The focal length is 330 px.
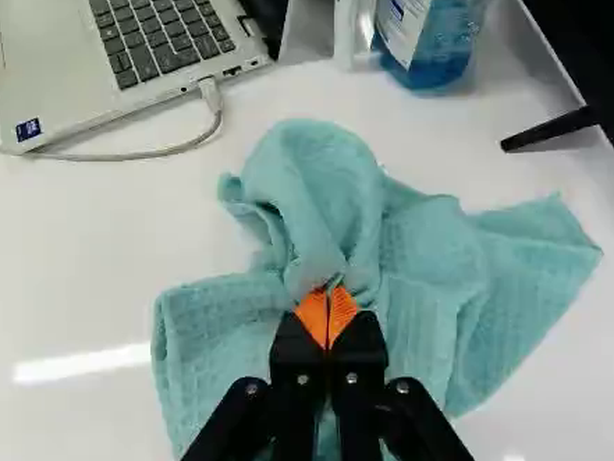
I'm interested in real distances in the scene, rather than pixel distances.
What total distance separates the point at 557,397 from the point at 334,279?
16.0 cm

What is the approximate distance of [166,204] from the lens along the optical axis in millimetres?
254

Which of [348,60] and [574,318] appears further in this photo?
[348,60]

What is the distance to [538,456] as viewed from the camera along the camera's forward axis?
0.576ft

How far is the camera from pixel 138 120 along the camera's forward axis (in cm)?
28.6

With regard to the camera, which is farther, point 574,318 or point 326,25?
point 326,25

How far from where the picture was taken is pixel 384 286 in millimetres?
191

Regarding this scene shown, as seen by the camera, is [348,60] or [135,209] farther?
[348,60]

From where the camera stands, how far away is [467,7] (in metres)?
0.225

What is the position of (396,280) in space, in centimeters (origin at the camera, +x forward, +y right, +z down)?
(19.2, 5.2, 3.0)

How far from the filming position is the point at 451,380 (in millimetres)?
183

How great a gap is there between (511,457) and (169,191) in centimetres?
28.4

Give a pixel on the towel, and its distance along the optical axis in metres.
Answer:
(423,275), 0.194 metres

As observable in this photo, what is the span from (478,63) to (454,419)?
0.294 metres

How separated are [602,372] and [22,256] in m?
0.392

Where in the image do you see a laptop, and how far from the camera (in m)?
[131,17], 0.320 m

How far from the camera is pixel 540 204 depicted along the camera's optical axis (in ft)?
0.751

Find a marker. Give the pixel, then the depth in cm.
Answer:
(347,3), 25.0 cm

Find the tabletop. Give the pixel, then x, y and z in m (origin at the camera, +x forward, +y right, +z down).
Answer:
(75, 261), at (0.238, -0.160, 0.022)

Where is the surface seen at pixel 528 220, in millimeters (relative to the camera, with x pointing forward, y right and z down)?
(219, 151, -7)

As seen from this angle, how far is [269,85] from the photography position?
0.978 ft
